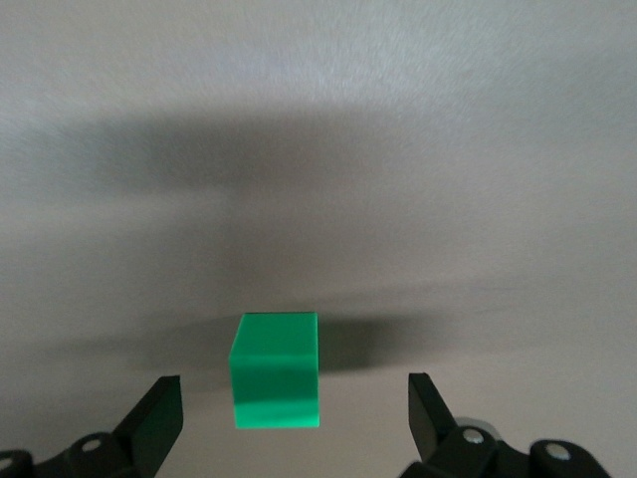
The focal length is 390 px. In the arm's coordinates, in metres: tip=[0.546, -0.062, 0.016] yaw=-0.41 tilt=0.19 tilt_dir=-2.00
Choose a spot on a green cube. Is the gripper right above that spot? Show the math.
Green cube: at (275, 348)
Going straight down, the gripper lands at: (295, 380)
Offset right in the picture: about -0.007 m
Offset up in the picture: about 0.021 m
Picture right, in the arm's axes = (cos(yaw), sin(yaw)) = (cos(-0.41), sin(-0.41)) = (0.917, -0.399)
Picture up, in the arm's axes = (-sin(yaw), cos(yaw)) = (0.399, 0.917)
Move = offset right * picture right + offset up * picture up = -0.007 * (0.917, -0.399) + 0.021 * (0.399, 0.917) = (0.002, 0.022) m
New position = tip + move = (0.546, -0.062) + (0.002, 0.022) = (0.548, -0.040) m
Distance to move = sqrt(0.002^2 + 0.022^2) = 0.022 m
Lined up (within 0.02 m)? 0.022 >= 0.02, so no
